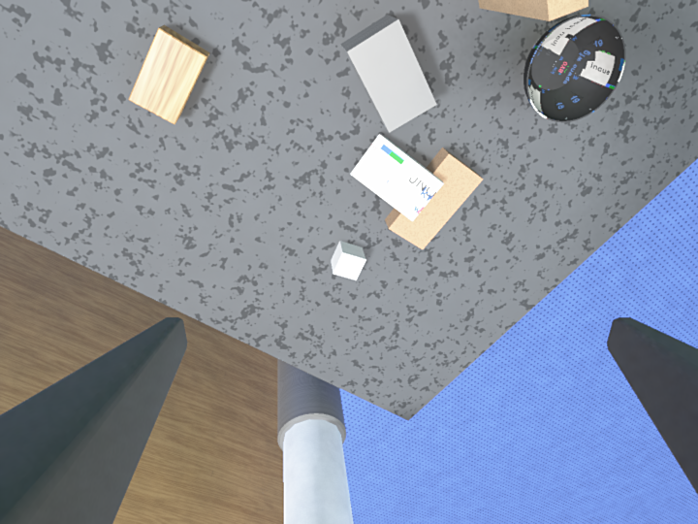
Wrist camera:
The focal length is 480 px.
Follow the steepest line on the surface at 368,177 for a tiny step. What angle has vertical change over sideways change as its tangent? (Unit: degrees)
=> 19
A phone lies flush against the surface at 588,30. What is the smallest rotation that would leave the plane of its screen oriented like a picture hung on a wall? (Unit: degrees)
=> 34
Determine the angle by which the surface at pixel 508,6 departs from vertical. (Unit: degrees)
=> 0
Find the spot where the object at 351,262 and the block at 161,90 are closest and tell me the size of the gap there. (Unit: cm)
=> 19.1
